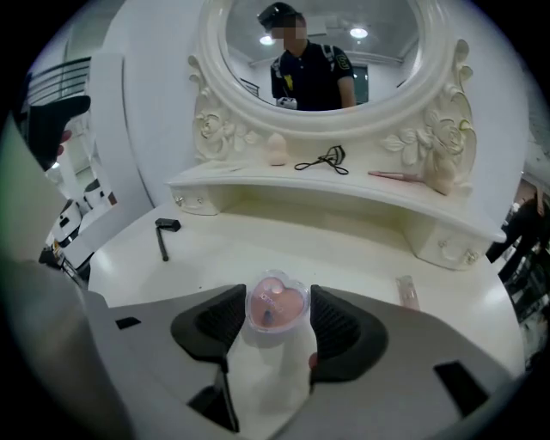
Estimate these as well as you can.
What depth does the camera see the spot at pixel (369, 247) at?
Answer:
The depth is 174 mm.
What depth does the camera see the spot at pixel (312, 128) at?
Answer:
The depth is 198 mm.
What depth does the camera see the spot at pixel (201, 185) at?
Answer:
The depth is 237 mm.
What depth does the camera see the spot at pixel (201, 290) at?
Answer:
The depth is 134 mm.
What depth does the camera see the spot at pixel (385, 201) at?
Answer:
The depth is 123 mm.
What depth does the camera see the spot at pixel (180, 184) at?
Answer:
The depth is 236 mm.
